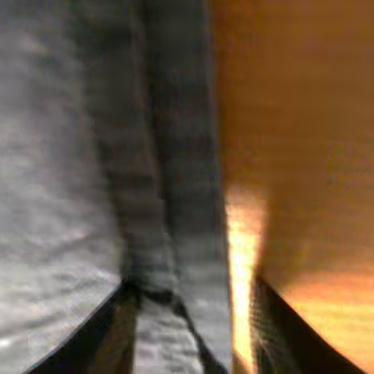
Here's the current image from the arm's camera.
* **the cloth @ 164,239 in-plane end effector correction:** left 0.3 inches and up 0.9 inches
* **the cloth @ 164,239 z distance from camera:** 3.4 inches
